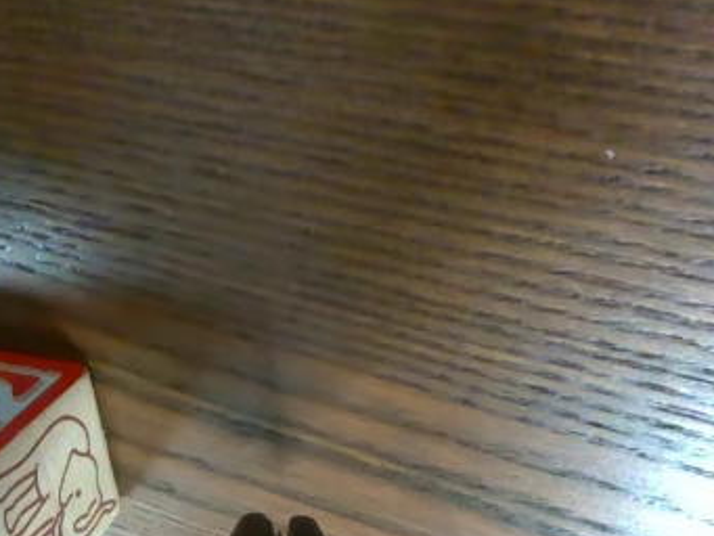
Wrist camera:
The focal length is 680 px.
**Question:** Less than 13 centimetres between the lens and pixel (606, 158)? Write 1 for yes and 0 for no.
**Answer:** 1

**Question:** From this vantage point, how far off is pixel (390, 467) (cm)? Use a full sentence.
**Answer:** Pixel (390, 467) appears at a camera distance of 10.1 centimetres.

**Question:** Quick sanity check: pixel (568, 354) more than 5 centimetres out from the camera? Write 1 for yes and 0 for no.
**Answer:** 1

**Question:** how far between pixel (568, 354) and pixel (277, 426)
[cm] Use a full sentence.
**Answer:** In the real scene, pixel (568, 354) and pixel (277, 426) are separated by 4.4 centimetres, point to point.

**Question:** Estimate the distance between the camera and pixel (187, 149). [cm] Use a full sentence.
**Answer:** The depth at pixel (187, 149) is 8.9 centimetres.

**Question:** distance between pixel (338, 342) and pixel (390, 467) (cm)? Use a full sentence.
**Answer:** Going straight from pixel (338, 342) to pixel (390, 467) covers 2.2 centimetres.

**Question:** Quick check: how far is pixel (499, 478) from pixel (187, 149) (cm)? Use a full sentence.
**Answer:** The straight-line distance between pixel (499, 478) and pixel (187, 149) is 6.3 centimetres.

